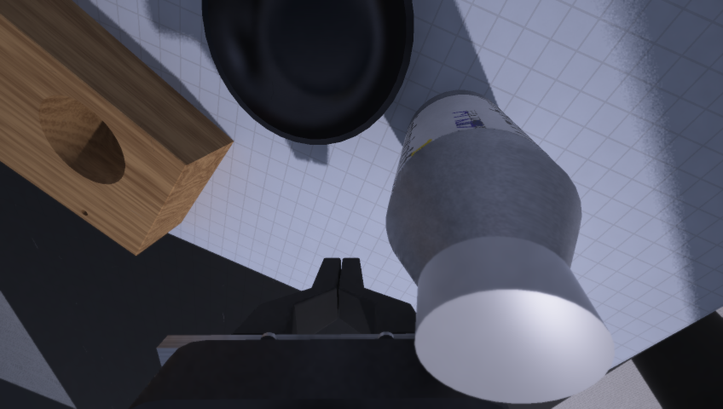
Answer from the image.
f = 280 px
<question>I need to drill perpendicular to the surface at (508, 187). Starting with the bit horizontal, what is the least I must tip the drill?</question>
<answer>about 27 degrees</answer>
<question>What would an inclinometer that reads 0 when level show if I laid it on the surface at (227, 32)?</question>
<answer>about 54 degrees</answer>
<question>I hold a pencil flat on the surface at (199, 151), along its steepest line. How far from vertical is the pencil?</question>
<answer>about 0 degrees</answer>
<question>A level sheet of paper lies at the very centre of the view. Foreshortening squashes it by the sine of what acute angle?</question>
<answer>about 58 degrees</answer>
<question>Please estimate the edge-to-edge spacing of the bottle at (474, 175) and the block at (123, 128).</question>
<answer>about 10.8 cm</answer>
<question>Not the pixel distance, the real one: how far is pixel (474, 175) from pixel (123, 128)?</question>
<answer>about 16.6 cm</answer>
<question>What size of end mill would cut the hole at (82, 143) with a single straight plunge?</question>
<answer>about 4.9 cm</answer>
